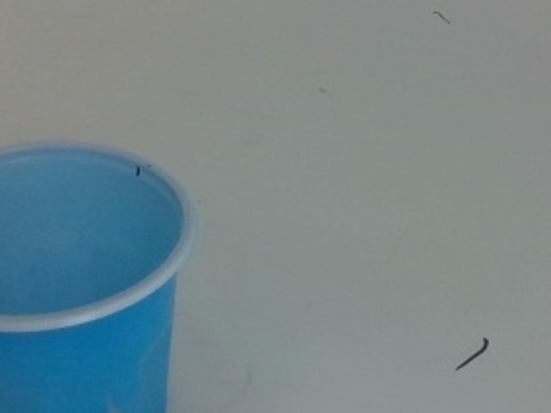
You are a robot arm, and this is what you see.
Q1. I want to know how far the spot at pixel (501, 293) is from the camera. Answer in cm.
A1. 32.1

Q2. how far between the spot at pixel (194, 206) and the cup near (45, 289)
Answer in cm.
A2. 10.6

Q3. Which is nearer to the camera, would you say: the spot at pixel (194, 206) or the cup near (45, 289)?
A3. cup near (45, 289)

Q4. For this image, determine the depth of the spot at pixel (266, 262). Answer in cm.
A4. 32.9

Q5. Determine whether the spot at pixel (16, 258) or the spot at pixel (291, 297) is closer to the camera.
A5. spot at pixel (16, 258)

